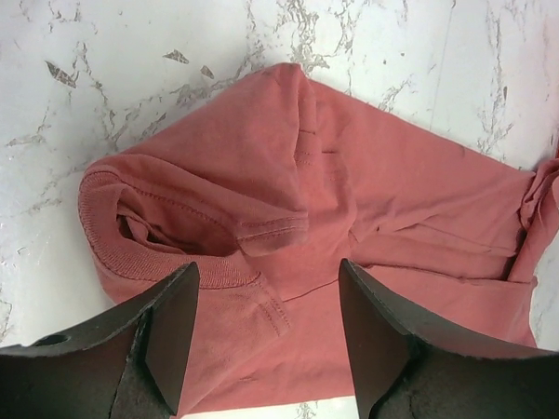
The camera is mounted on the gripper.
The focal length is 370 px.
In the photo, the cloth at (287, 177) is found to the right of the gripper.
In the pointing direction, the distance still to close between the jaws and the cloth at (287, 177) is 0.06 m.
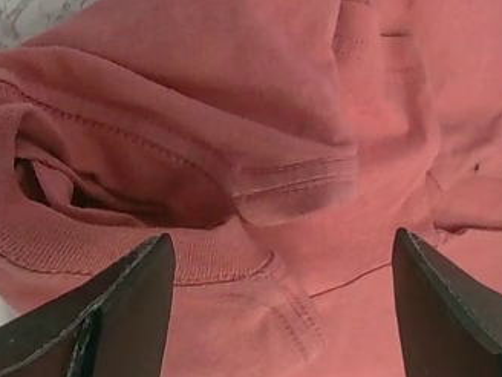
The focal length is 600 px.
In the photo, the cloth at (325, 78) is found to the right of the gripper.
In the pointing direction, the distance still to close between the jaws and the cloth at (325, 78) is 0.07 m.
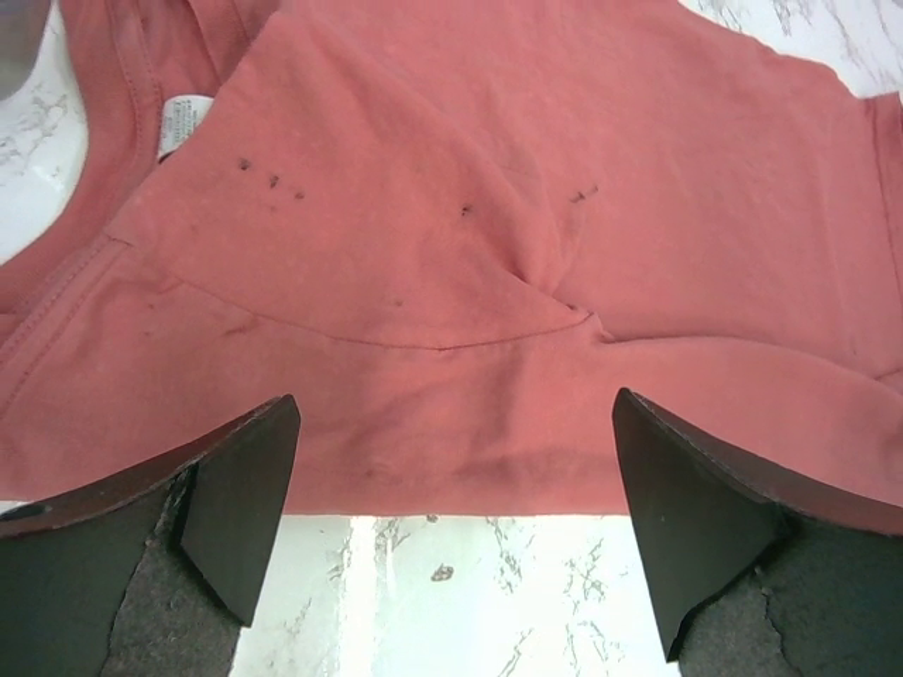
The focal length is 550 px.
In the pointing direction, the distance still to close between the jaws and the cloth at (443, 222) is 0.14 m.
